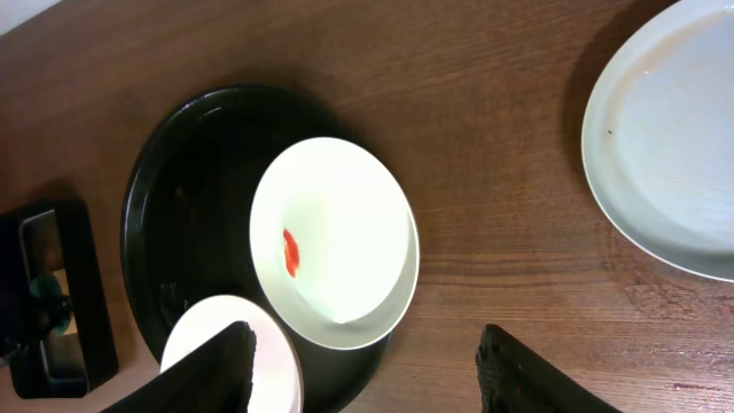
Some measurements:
If you stretched a string from the point at column 410, row 94 straight to the point at column 475, row 150, how long would it be?
Approx. 7.7 cm
What is the depth value of the point at column 104, row 394?
Approx. 52.4 cm
What's the z-distance of the point at column 410, row 94 from the camera?
Approx. 33.0 cm
Estimate depth: the point at column 700, row 297.
Approx. 25.4 cm
Please report the distance between the lens and the point at column 716, row 80.
Approx. 24.3 cm
Distance of the point at column 475, row 150 from the lens?
Approx. 31.0 cm
